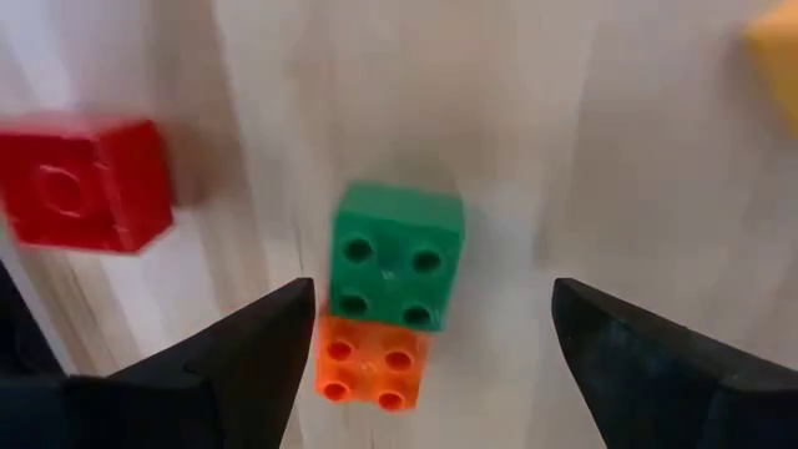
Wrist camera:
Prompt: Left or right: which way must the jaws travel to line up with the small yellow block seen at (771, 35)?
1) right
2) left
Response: 1)

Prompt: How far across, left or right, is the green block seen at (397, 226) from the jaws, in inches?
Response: left 0.4 in

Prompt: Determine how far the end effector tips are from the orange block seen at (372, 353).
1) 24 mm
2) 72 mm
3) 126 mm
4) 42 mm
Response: 1)

